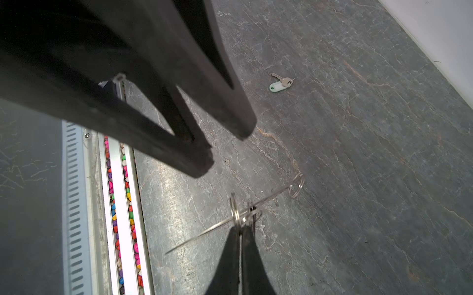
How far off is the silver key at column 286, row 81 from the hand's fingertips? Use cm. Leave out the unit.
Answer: 35.3
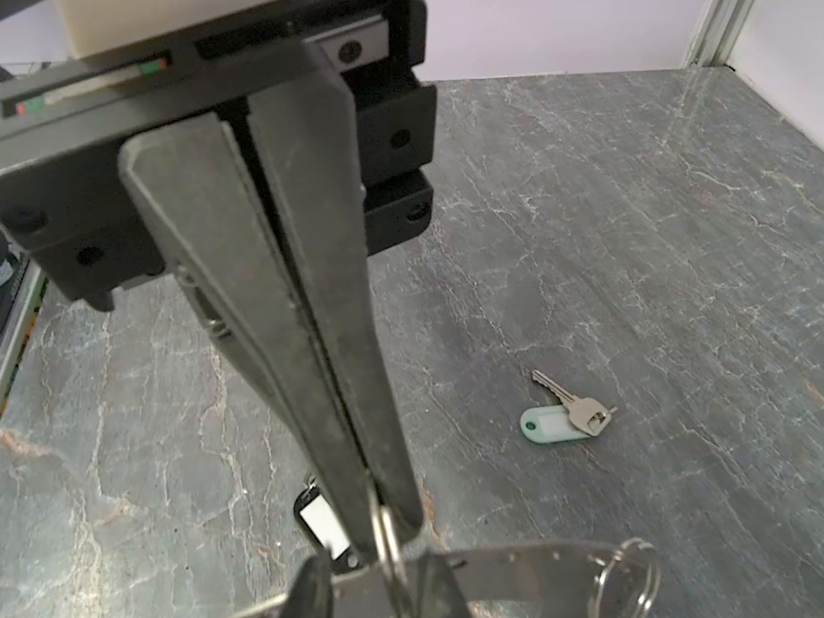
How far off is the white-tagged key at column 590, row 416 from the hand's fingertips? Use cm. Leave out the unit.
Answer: 28.9
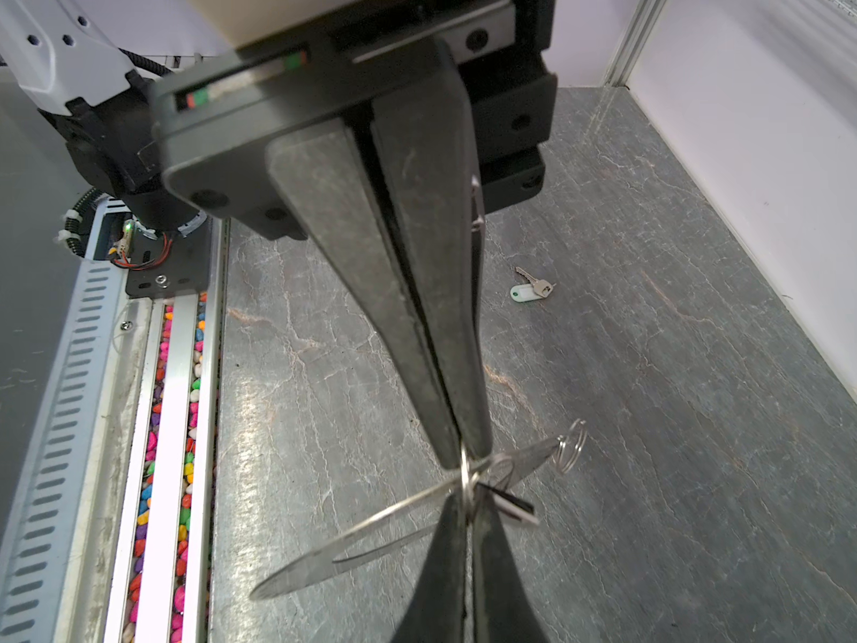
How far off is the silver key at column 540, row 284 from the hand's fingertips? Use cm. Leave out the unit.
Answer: 38.1
